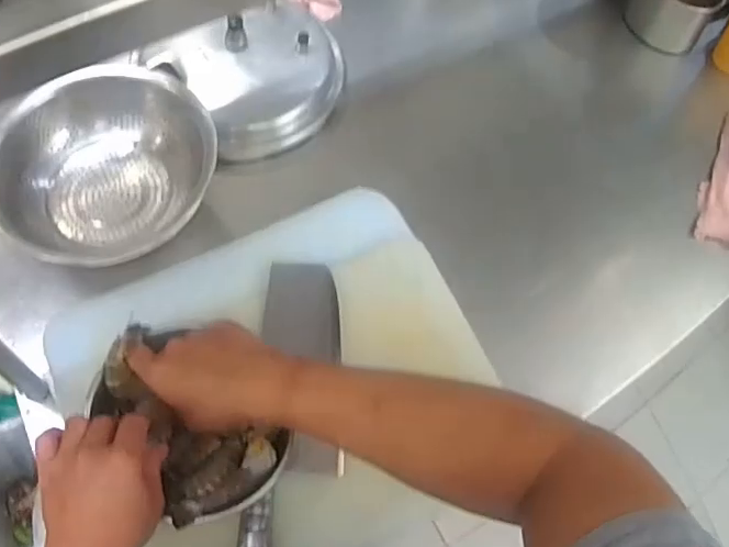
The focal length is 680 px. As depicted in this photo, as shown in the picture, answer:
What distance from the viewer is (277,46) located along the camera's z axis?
2.600 ft

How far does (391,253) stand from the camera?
712mm

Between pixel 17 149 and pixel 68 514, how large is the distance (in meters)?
0.416

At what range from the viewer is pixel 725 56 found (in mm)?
909

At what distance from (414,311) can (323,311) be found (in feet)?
0.295

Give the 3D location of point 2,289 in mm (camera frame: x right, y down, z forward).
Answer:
(-388, 29, 662)

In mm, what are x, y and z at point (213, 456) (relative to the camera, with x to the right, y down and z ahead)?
(-115, 151, 529)

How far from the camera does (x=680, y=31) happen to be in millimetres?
887

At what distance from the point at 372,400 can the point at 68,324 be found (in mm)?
339

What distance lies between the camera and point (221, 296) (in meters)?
0.659

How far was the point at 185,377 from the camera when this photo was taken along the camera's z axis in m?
0.499

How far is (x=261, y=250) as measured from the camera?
70.3cm

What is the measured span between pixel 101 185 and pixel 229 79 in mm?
202

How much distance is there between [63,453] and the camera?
0.456 metres

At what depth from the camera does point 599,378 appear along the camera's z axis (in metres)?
0.734

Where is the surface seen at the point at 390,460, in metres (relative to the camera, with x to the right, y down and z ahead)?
(0.022, 0.126, 0.446)
